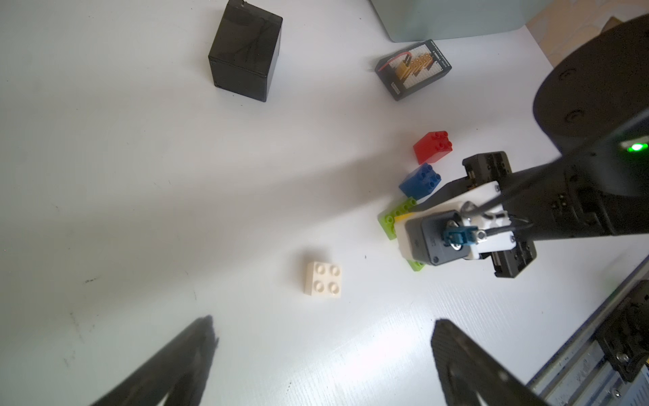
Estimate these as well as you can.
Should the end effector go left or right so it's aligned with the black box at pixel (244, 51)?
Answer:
It's left for the black box at pixel (244, 51).
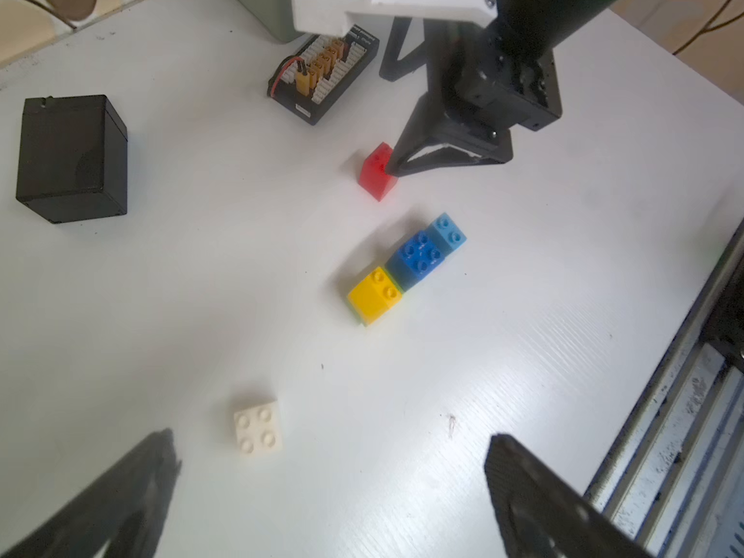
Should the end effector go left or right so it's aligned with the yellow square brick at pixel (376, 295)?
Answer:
It's right for the yellow square brick at pixel (376, 295).
